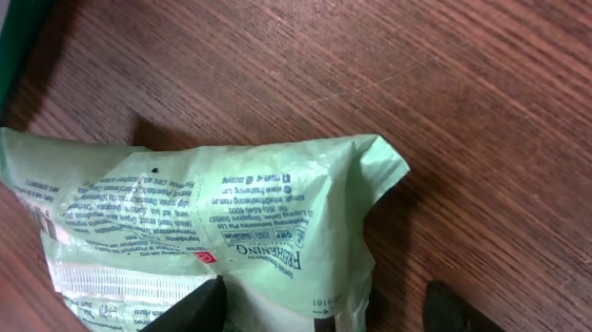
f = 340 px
(1) Which side of the wipes packet at [161, 220], left or right, should a spoon go if it must sit between the wipes packet at [161, 220] and the barcode at [324, 324] in the picture?
Solution: right
(2) If the gripper drifted off the barcode at [324, 324] and ended up over the wipes packet at [161, 220], which way did it drift, left or right?
Solution: left
(3) If this photo were rotated 180 degrees, which would then sit nearer the bottom edge, the barcode at [324, 324] or the wipes packet at [161, 220]?
Solution: the wipes packet
